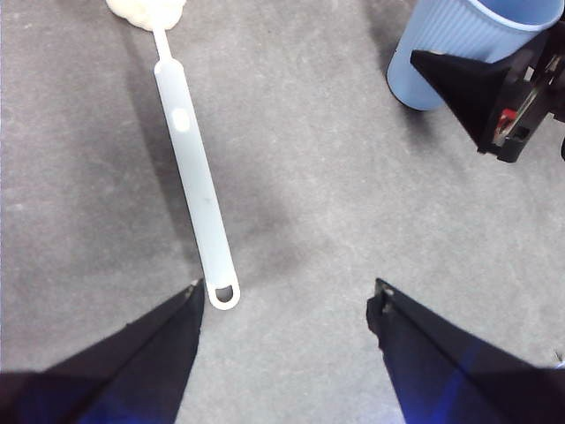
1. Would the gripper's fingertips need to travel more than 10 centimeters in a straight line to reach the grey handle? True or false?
true
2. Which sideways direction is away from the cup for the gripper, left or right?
left
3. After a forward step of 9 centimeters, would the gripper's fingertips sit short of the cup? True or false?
true
